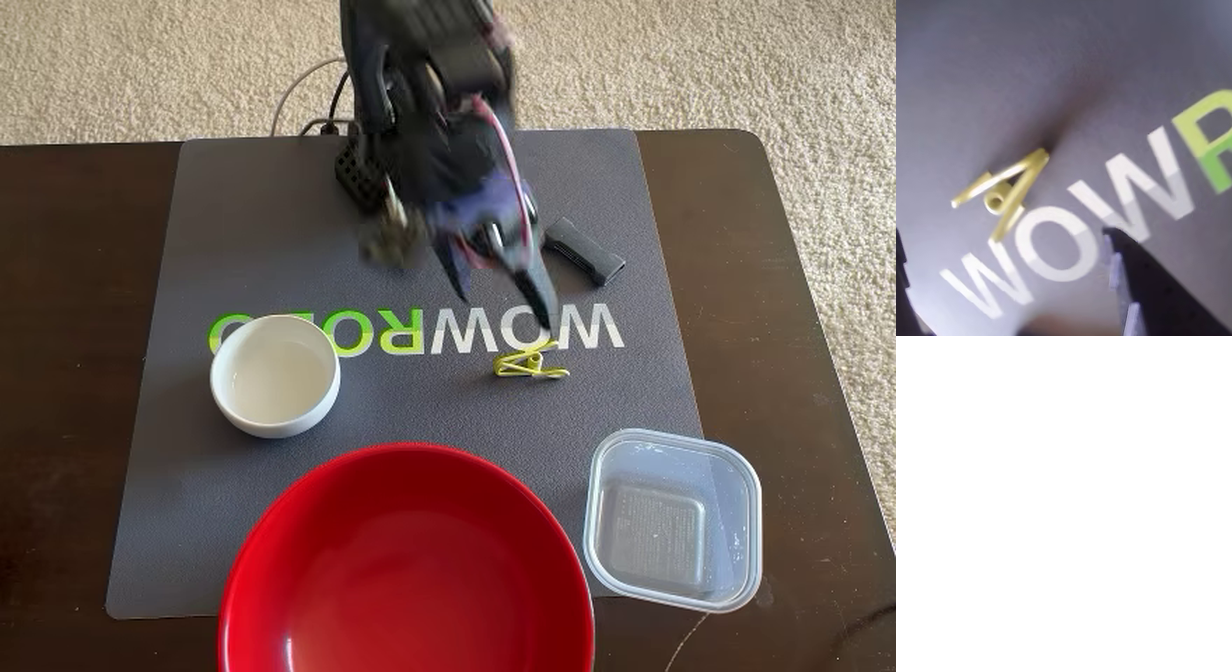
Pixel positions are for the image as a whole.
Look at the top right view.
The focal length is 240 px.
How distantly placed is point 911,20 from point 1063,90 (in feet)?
0.295

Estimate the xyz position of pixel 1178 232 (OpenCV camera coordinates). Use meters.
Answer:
(0.075, 0.043, 0.162)

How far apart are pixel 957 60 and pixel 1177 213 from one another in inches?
6.24

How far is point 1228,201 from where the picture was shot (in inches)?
5.71

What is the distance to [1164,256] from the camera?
0.173 metres

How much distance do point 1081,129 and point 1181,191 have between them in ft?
0.229

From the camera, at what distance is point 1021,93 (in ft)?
0.454

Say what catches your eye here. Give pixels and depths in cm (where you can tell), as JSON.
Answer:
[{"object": "grey mat", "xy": [1127, 84], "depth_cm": 12.6}, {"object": "clip", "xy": [1005, 191]}]

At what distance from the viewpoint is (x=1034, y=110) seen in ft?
0.464

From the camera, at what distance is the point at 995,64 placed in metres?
0.134

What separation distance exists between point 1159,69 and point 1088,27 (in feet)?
0.127

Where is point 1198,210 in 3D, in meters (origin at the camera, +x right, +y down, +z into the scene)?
(0.081, 0.026, 0.151)

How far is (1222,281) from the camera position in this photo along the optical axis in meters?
0.174

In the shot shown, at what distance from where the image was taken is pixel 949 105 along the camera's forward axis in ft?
0.493

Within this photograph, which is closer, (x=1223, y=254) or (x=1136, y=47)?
(x=1136, y=47)

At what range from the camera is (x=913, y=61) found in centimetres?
14.2
